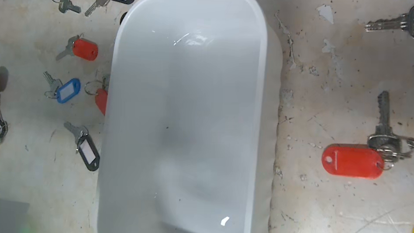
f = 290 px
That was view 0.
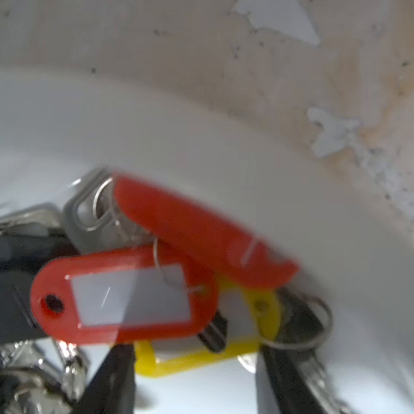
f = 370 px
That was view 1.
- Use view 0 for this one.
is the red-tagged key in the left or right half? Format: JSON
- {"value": "right"}
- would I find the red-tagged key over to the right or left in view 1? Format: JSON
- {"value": "left"}
